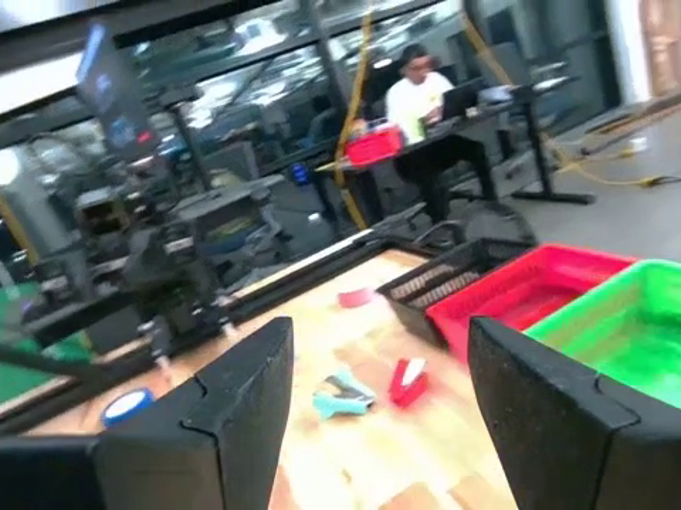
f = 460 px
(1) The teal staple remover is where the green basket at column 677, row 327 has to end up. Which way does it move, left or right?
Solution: Left.
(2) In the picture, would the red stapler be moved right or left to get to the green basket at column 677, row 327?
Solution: Right.
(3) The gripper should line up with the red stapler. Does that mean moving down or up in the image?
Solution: Down.
